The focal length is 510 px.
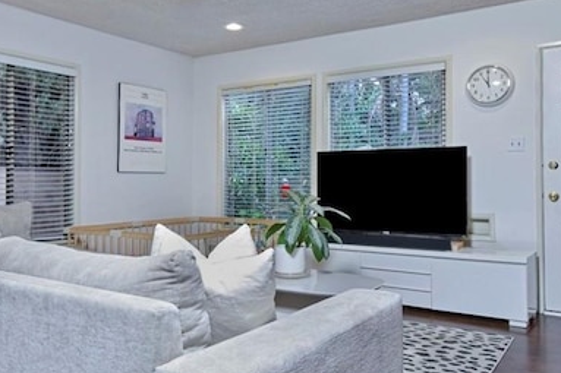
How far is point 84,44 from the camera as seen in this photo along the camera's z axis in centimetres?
464

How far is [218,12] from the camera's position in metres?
4.17

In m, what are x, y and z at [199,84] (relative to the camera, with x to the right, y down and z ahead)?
(-0.90, -1.15, 5.77)

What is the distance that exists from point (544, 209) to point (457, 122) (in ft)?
3.17

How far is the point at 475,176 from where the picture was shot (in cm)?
412

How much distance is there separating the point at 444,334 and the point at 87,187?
3.24 meters

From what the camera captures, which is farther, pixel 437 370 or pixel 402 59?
pixel 402 59

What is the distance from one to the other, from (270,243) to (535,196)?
7.15ft

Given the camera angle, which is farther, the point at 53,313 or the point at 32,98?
the point at 32,98

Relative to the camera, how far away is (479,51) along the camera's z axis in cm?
409

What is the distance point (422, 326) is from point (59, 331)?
2.71 meters

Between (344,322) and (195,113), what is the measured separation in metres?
4.56

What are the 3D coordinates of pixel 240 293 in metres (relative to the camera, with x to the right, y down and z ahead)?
(-0.12, 0.34, 1.61)

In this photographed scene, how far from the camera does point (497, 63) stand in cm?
402

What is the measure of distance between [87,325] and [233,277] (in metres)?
0.47

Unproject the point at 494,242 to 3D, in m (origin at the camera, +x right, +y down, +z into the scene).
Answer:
(1.71, 0.44, 4.02)

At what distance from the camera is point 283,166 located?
5187 millimetres

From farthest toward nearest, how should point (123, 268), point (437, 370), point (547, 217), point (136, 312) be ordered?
point (547, 217), point (437, 370), point (123, 268), point (136, 312)

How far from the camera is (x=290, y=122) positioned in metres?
5.16

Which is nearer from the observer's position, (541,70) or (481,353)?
(481,353)

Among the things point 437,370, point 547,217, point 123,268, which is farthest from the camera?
point 547,217

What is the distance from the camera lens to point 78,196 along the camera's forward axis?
4.55 m

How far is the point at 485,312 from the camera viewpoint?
11.8ft
